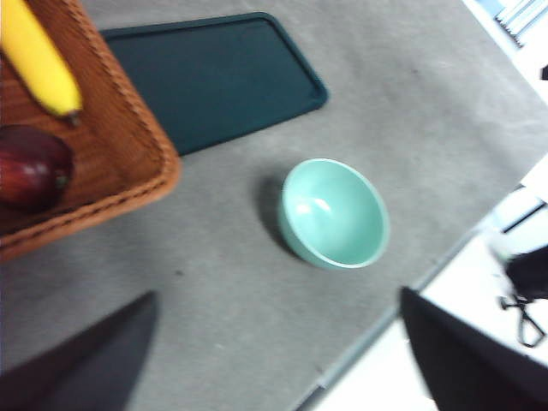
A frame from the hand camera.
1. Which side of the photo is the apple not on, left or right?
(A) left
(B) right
B
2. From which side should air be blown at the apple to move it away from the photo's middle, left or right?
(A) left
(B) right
B
